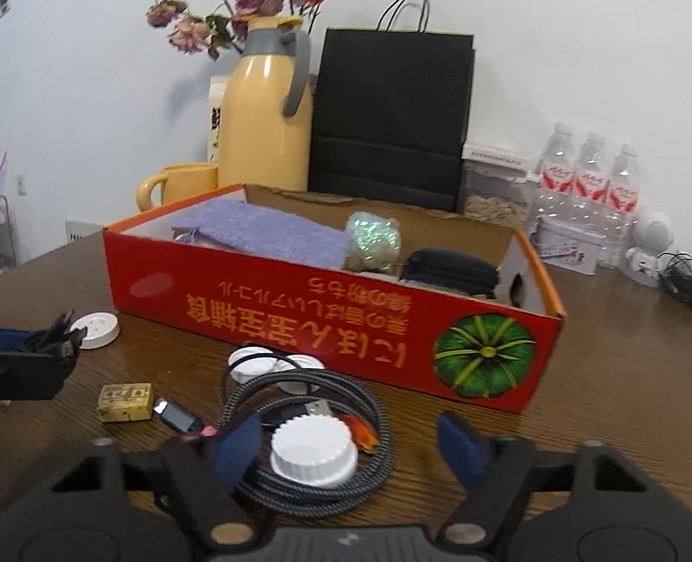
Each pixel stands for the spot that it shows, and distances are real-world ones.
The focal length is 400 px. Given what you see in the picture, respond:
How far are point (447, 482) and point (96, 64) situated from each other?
1312mm

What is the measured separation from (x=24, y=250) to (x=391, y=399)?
1825 millimetres

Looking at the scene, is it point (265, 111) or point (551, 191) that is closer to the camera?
point (265, 111)

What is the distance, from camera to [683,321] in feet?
1.376

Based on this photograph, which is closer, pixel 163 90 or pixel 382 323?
pixel 382 323

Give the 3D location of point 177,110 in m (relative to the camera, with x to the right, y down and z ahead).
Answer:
(-0.409, -0.428, 0.849)

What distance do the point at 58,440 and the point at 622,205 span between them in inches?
30.12

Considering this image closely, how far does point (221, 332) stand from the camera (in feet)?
0.878

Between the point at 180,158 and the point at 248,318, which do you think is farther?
the point at 180,158

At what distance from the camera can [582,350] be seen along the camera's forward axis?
31.2 cm

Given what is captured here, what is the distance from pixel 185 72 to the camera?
810 mm

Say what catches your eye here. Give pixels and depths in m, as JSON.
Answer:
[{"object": "glittery green pouch", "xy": [374, 240], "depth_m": 0.392}, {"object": "white ribbed cap", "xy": [313, 451], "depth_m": 0.163}, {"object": "small tan block", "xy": [126, 401], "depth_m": 0.188}, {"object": "red cardboard box", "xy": [328, 323], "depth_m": 0.238}]

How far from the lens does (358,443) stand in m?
0.184

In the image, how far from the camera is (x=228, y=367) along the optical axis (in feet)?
0.771

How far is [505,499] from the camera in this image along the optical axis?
0.061m

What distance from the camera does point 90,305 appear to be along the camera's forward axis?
1.001ft

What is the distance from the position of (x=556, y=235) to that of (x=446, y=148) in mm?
213

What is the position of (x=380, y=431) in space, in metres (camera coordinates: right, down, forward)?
(0.017, 0.074, 0.186)
